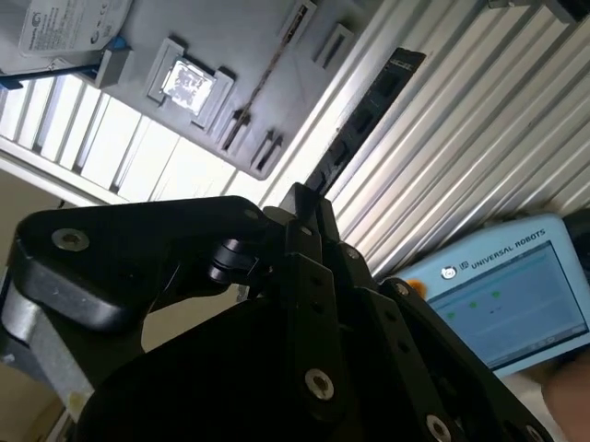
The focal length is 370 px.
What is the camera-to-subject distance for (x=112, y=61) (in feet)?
0.936

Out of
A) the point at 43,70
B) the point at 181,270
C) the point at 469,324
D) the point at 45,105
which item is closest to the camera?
the point at 181,270

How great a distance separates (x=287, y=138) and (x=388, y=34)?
0.412ft

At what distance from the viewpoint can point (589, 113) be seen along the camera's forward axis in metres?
0.348

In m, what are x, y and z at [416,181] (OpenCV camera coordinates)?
(0.126, -0.040, 0.377)

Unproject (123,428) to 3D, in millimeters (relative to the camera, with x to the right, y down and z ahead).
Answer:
(-24, 29, 51)

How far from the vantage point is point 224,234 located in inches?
3.88

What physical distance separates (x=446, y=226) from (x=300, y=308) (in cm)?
36.6

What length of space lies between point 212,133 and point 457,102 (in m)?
0.231

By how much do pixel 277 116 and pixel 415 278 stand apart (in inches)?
8.86

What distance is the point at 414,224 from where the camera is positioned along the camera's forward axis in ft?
1.316

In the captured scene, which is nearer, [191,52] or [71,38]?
[71,38]

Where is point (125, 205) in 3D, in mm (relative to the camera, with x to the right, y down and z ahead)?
(-41, -4, 88)

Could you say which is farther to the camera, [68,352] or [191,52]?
[191,52]

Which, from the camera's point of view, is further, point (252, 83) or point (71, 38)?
point (252, 83)

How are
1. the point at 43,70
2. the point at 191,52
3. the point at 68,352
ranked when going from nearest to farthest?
the point at 68,352, the point at 43,70, the point at 191,52

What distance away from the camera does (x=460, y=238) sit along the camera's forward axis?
1.347 feet

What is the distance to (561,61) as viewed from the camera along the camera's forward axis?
0.323 m

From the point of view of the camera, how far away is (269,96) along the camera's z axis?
12.86 inches

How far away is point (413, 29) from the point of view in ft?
1.017

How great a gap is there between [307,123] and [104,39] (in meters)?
0.178

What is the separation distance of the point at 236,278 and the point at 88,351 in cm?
4.8

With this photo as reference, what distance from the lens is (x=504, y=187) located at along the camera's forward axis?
381 mm
